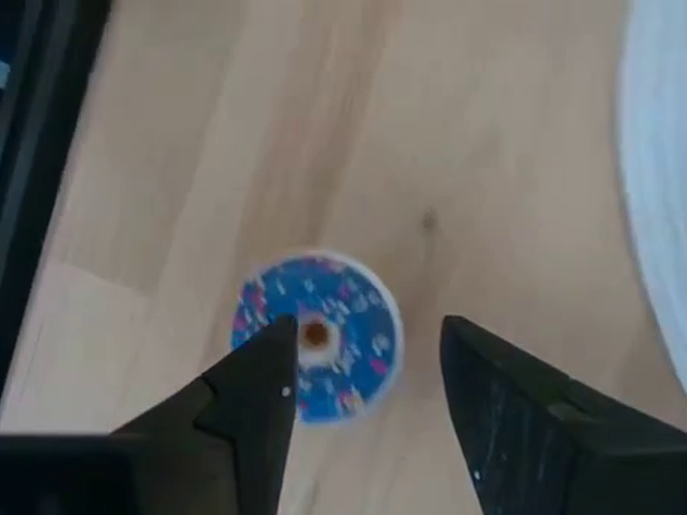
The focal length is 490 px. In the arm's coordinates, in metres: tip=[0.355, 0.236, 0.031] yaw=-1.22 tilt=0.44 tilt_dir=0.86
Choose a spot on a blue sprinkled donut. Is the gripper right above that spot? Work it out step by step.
Blue sprinkled donut: at (318, 334)
Where the gripper would land: (371, 352)
Error right in the picture ~ -0.011 m
Error up in the picture ~ 0.004 m
Picture right, in the arm's axes = (cos(yaw), sin(yaw)) = (cos(-1.22), sin(-1.22)) = (0.344, -0.939)
Picture up, in the arm's axes = (-sin(yaw), cos(yaw)) = (0.939, 0.344)
Move = error right * picture right + error up * picture up = -0.011 * (0.344, -0.939) + 0.004 * (0.939, 0.344) = (0.000, 0.012) m
Target = tip + move = (0.355, 0.236) + (0.000, 0.012) = (0.355, 0.248) m
Distance to move = sqrt(0.000**2 + 0.012**2) = 0.012 m
Lined up (within 0.02 m)? 0.012 < 0.02, so yes
